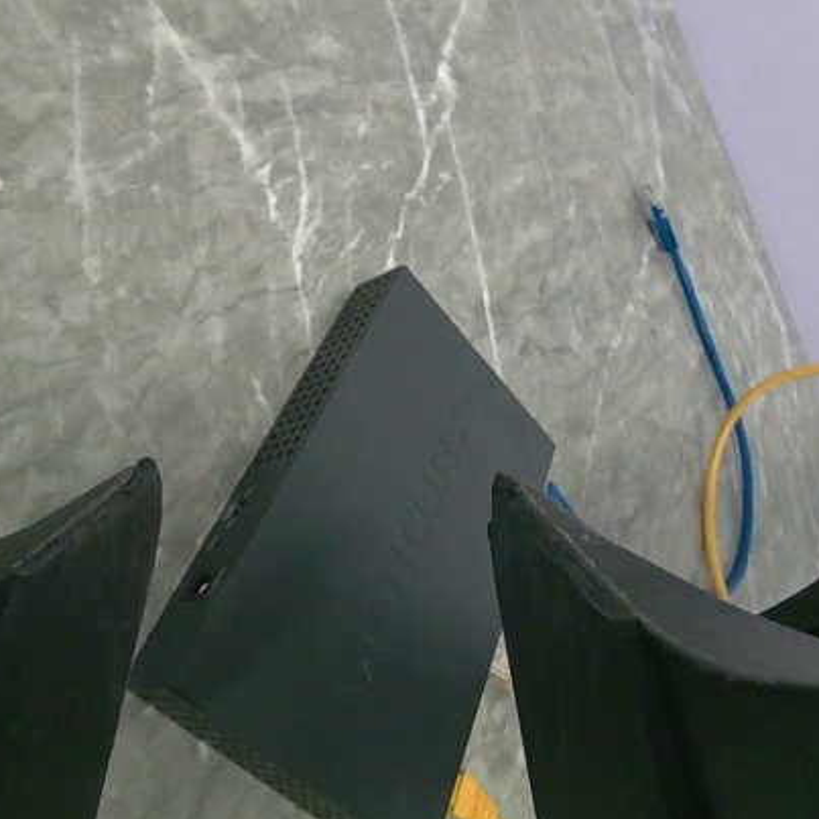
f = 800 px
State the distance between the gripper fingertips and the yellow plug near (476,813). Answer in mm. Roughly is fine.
160
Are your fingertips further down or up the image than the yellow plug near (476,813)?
up
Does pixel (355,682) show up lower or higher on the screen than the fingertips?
lower
